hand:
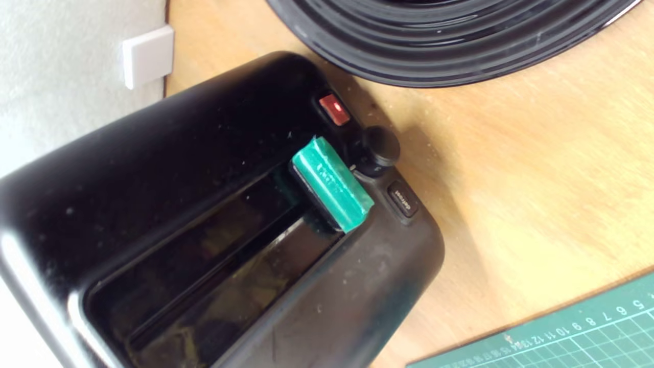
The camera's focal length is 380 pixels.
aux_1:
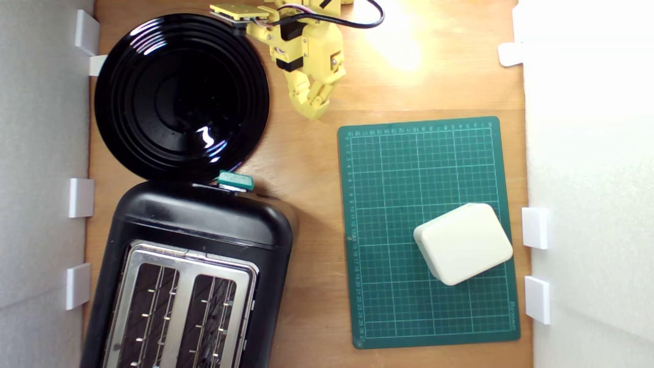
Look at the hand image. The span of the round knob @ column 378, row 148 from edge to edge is 0.035 metres.
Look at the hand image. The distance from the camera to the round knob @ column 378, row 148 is 0.275 metres.
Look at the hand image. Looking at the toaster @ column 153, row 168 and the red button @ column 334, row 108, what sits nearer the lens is the toaster.
